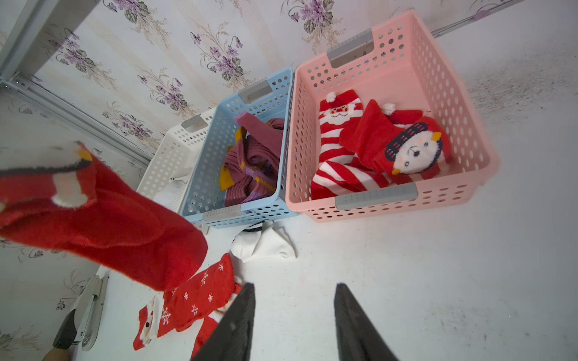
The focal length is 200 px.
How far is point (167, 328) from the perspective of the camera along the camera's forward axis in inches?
13.89

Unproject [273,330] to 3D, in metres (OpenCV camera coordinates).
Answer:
(-0.023, 0.193, 0.276)

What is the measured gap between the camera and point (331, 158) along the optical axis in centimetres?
34.1

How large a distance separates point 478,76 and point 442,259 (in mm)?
265

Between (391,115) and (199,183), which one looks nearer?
(391,115)

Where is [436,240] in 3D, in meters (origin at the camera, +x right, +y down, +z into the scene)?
(0.169, 0.067, 0.235)

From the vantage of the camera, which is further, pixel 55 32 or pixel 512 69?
pixel 55 32

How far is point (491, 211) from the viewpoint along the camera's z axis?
0.22 m

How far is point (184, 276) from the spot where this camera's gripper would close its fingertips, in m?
0.16

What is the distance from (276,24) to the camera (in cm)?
43.1

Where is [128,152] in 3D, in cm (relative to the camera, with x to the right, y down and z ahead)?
(-60.6, -9.4, 75.2)

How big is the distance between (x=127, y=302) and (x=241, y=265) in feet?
1.05

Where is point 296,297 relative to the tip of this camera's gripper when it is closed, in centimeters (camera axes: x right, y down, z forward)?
(0.7, 10.3, 18.6)

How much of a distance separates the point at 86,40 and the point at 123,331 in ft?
2.02

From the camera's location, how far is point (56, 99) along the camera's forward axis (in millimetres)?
598

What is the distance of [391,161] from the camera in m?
0.25

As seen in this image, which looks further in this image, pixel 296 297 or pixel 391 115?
pixel 391 115

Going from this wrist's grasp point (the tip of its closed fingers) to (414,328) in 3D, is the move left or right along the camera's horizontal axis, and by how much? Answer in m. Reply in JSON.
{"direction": "right", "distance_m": 0.128}

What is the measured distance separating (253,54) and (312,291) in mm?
481

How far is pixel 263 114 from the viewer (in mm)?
516

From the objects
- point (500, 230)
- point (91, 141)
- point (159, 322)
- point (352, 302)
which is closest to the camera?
point (352, 302)

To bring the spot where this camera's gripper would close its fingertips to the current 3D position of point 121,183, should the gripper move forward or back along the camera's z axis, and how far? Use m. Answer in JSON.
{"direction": "forward", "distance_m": 0.076}

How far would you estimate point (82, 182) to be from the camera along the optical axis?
14.1 centimetres

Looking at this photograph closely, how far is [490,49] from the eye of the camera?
314 mm

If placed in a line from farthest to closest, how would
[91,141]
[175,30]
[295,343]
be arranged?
[91,141], [175,30], [295,343]

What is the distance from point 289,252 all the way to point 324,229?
2.47 inches

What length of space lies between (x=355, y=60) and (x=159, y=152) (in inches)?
21.15
